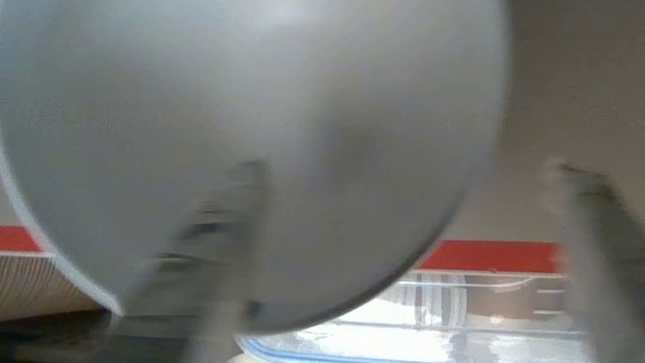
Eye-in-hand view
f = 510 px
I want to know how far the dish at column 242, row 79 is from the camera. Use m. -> 0.149 meters
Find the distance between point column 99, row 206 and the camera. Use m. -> 0.121 meters
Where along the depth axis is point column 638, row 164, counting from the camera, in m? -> 0.151 meters
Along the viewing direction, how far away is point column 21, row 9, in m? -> 0.134 meters
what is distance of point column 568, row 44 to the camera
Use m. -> 0.163 meters
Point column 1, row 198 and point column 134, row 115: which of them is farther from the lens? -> Point column 1, row 198
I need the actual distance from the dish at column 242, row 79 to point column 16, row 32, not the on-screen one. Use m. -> 0.055 meters
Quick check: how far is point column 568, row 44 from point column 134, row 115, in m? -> 0.136 meters
